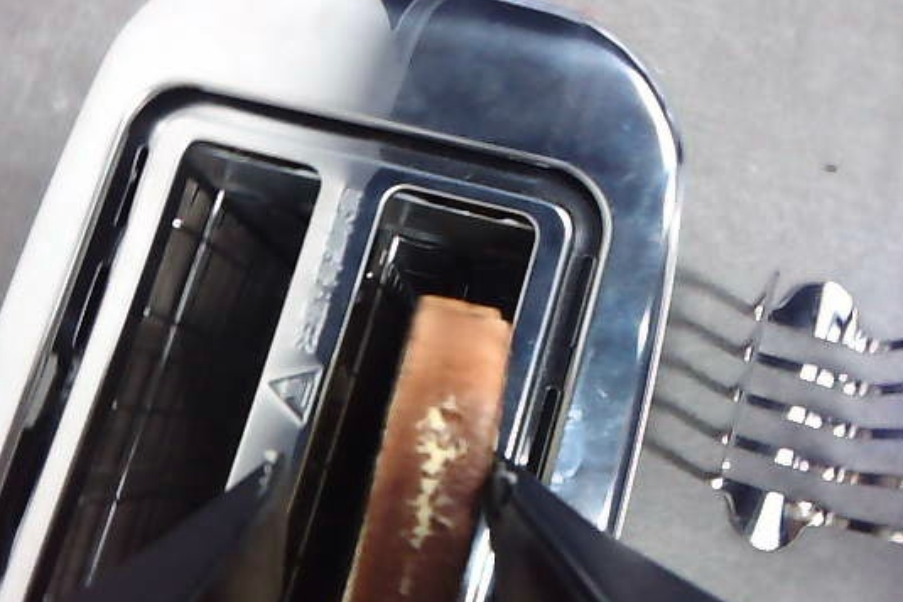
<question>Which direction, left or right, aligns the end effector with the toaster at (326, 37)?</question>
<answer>The answer is left.</answer>
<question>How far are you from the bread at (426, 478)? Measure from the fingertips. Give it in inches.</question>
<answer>The bread at (426, 478) is 0.5 in away.</answer>
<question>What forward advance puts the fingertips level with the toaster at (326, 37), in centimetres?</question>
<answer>The toaster at (326, 37): 9.0 cm.</answer>
